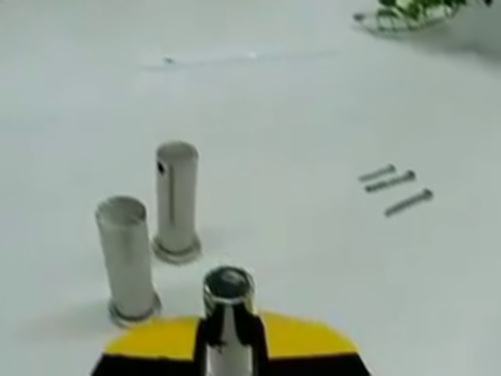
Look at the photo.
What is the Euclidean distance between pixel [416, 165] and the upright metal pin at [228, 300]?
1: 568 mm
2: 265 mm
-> 2
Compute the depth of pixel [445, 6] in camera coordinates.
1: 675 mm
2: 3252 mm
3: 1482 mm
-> 1
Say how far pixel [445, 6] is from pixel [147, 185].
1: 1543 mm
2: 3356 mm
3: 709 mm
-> 3
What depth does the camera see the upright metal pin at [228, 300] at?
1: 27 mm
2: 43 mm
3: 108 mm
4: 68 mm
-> 3
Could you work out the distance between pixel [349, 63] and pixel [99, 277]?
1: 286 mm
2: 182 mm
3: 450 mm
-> 3
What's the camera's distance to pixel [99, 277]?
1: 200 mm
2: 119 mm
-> 1
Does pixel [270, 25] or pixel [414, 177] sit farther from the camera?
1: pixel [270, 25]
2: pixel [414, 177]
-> 1
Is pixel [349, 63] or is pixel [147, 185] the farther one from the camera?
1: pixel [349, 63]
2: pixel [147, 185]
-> 1
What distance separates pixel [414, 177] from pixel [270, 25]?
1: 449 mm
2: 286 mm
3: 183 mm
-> 1
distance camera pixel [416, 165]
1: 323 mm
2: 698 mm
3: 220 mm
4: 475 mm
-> 1
